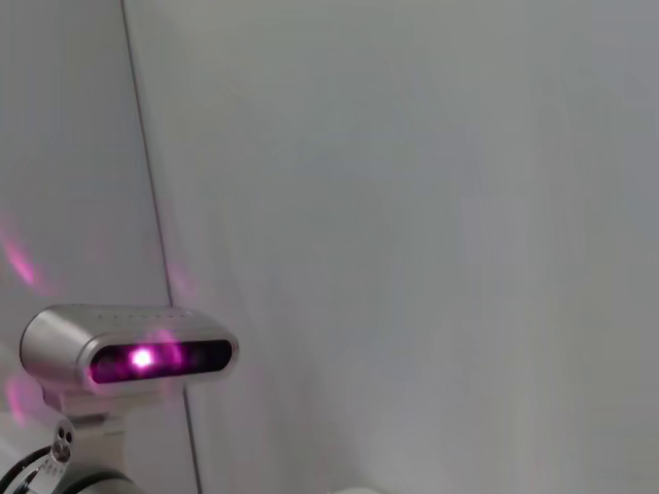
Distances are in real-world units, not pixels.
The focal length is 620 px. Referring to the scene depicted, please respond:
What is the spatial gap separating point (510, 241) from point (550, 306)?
0.06 meters

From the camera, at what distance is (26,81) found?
941 millimetres

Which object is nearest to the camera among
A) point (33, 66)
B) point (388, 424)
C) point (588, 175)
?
point (588, 175)

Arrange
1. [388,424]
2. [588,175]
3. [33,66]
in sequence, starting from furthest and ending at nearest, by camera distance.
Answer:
[33,66] > [388,424] > [588,175]

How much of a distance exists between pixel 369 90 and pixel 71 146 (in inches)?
22.78

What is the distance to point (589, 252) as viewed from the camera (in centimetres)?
46.4

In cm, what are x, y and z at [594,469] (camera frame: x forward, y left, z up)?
(49.5, -20.3, -17.4)

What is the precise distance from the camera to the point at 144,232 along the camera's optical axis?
1.05 metres

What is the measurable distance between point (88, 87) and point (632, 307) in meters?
0.87

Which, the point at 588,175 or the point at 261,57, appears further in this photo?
the point at 261,57

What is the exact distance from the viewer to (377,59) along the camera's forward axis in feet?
1.92

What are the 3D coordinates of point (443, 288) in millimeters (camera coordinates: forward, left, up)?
(585, -100, -38)

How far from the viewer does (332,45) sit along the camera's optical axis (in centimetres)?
62.9

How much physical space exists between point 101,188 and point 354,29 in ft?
1.89

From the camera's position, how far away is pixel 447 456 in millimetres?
625

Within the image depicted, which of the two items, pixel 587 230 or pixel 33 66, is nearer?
pixel 587 230

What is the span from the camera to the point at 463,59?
1.667 feet

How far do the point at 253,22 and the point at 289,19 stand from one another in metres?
0.07

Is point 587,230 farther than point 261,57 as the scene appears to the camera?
No

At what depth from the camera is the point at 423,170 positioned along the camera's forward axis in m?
0.57

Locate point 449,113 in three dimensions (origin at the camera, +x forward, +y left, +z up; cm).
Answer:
(53.6, -9.7, 11.6)

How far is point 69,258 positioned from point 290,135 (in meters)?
0.46

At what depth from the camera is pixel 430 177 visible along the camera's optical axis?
56.9 centimetres
